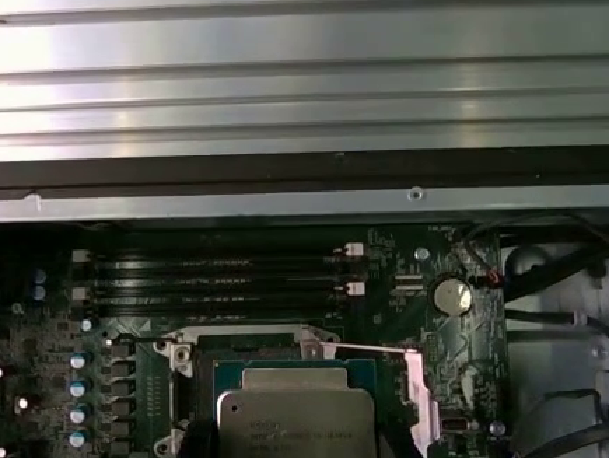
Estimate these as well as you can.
Relative to the camera, the cpu @ x=296, y=448 sits at a depth of 13.6 cm.
The surface at x=109, y=440 lies at roughly 29.8 cm from the camera.
The distance separating the surface at x=482, y=404 and the cpu @ x=296, y=448 is roughly 20.6 cm.
By my estimate, the surface at x=143, y=441 is 29.9 cm from the camera.
A straight line from the surface at x=290, y=17 to the surface at x=60, y=237 would be 19.2 cm long.
The surface at x=139, y=41 and the surface at x=109, y=440 sit about 23.6 cm from each other.
A string stretched from the surface at x=143, y=441 to the surface at x=39, y=88 would measure 22.1 cm.
